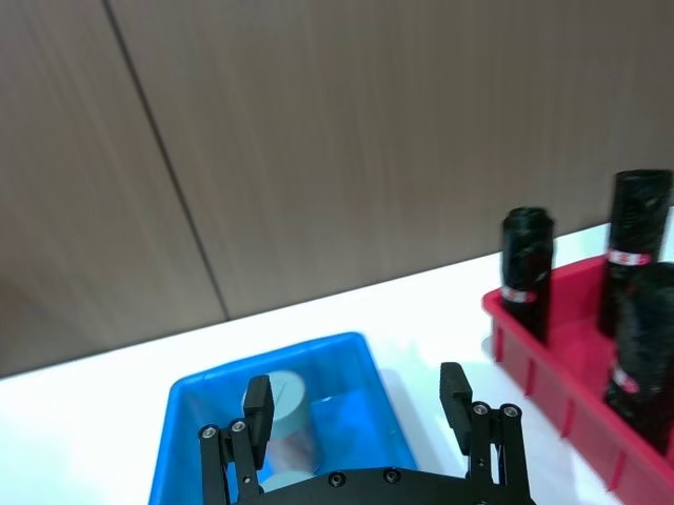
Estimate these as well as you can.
**Is the point at (x=548, y=246) less than 10 cm from the camera?**
No.

**Depth of the point at (x=64, y=321) from the viewer?**
49.5 cm.

**How far off is the point at (x=179, y=265) from whoever took this picture?**
49.9 cm.

**Report the depth value at the point at (x=656, y=165).**
58.2 cm.

**The point at (x=339, y=380): more than 60 cm from the lens or not?**
No.

**Camera distance of the point at (x=177, y=44)?**
40.3 cm.

